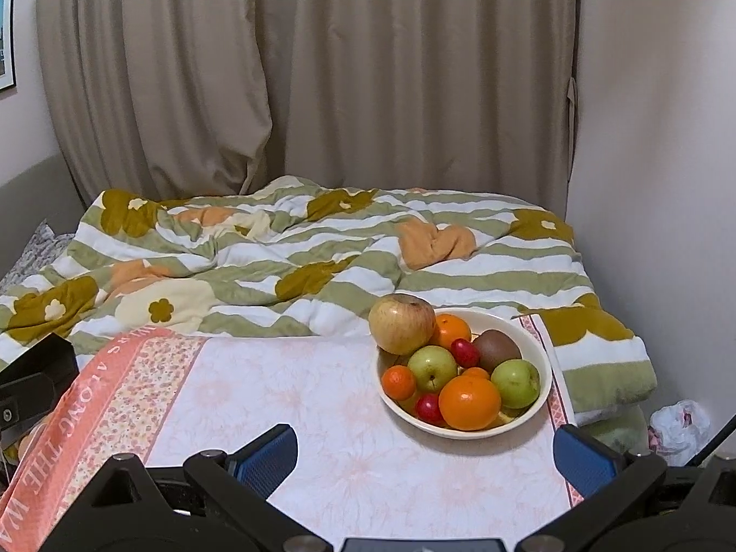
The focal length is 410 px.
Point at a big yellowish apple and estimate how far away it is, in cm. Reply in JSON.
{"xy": [402, 323], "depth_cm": 43.1}
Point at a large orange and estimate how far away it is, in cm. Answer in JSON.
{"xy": [470, 402], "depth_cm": 37.7}
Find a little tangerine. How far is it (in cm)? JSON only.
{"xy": [399, 381], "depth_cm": 40.9}
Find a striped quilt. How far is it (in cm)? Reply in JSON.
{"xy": [286, 258], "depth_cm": 107.8}
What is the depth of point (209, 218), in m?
1.15
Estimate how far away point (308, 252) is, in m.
1.07
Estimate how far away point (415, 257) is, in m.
1.03
